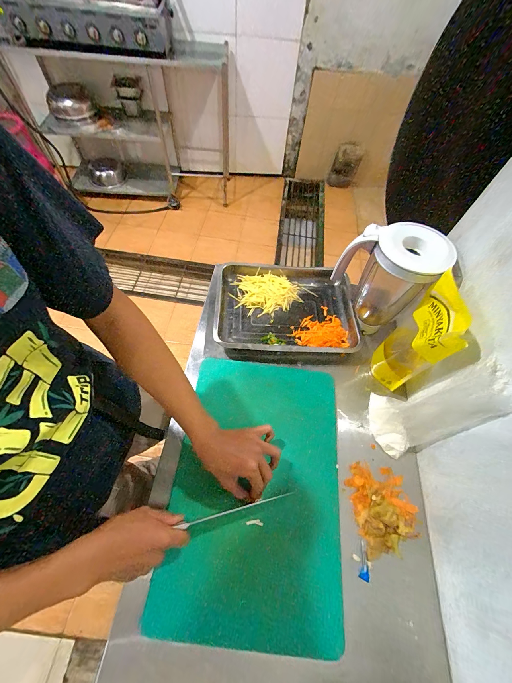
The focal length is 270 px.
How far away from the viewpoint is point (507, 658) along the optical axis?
0.33 meters

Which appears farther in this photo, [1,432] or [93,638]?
[93,638]

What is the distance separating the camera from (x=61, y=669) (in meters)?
0.85

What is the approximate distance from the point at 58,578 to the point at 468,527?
0.56 meters

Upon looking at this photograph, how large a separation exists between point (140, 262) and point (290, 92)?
1475mm

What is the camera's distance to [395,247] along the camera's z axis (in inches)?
19.23

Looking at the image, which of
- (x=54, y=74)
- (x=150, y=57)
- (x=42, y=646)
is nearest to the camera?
(x=42, y=646)

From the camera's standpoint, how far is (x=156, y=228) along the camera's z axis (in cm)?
177.8

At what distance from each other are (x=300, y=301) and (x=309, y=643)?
0.62 metres

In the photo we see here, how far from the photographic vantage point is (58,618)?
0.91m

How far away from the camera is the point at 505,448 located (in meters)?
0.35

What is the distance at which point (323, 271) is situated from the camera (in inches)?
28.09

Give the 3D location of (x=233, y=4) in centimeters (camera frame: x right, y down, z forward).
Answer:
(-13.8, -206.1, 162.5)

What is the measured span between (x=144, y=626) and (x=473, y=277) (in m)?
0.74

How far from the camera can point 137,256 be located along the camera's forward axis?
1692mm

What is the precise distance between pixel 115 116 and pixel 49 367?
2.00 m

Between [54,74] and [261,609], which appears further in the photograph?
[54,74]

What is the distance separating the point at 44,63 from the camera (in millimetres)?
1466

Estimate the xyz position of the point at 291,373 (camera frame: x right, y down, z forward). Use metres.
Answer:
(0.079, 0.072, 0.588)

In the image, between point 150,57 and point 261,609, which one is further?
point 150,57

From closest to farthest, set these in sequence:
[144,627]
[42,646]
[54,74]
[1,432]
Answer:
[1,432] < [144,627] < [42,646] < [54,74]

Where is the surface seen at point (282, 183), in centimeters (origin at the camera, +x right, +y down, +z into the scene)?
(21.6, -126.7, 212.8)

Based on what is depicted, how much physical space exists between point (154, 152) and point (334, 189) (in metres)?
1.49
